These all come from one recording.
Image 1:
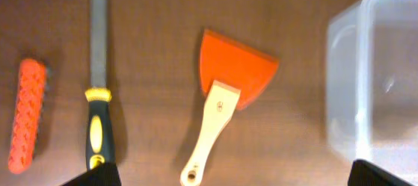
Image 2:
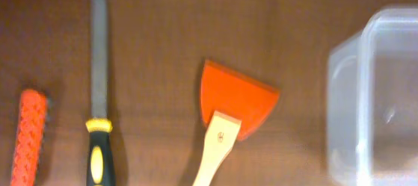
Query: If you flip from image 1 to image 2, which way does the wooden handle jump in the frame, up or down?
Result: down
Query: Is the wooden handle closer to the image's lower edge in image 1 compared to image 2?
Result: no
